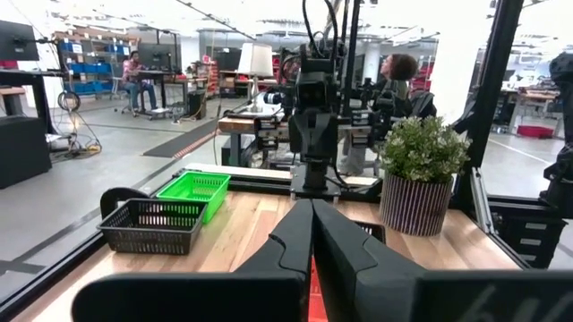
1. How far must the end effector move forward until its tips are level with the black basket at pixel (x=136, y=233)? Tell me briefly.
That'd be 300 millimetres.
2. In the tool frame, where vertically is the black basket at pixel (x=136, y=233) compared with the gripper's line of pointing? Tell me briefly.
Go 209 millimetres down.
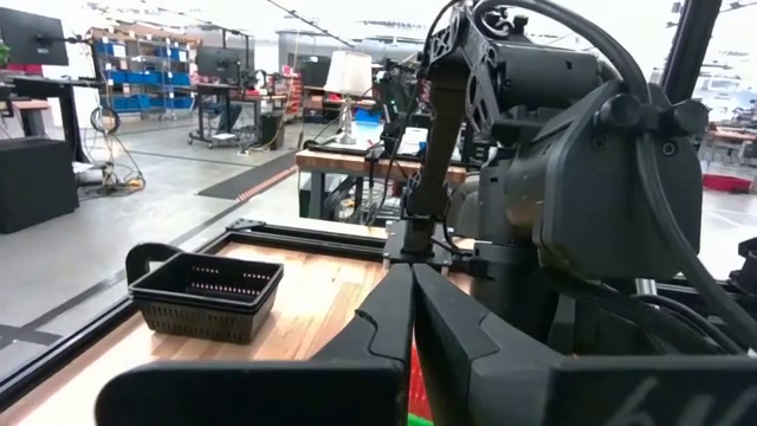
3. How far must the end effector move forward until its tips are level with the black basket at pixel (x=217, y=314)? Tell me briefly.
That'd be 286 millimetres.
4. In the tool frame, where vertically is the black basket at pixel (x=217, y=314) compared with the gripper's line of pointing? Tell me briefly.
Go 207 millimetres down.
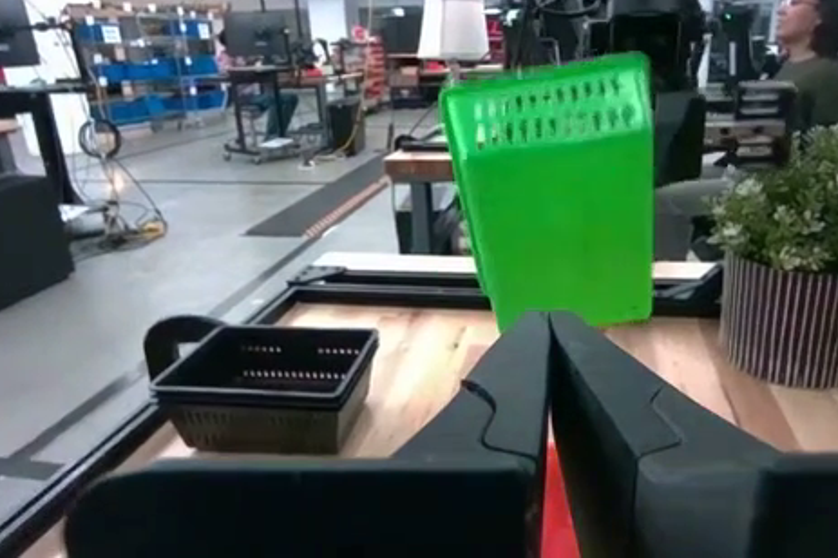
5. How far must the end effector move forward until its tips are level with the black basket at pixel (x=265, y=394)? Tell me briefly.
That'd be 279 millimetres.
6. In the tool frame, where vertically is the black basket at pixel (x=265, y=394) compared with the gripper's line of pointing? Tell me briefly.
Go 208 millimetres down.
